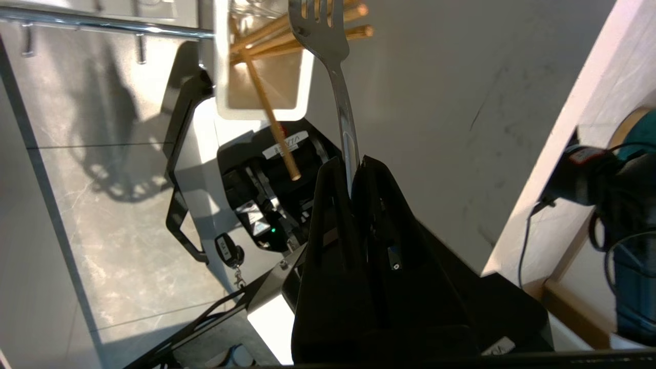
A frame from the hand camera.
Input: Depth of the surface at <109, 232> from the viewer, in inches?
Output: approx. 35.6 inches
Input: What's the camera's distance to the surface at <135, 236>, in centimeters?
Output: approx. 94.1 centimeters
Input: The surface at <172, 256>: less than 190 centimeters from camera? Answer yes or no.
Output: yes
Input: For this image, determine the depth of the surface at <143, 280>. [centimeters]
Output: approx. 101.8 centimeters
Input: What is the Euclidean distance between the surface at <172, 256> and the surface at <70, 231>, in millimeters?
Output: approx. 269 millimeters
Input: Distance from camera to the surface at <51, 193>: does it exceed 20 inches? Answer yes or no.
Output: yes
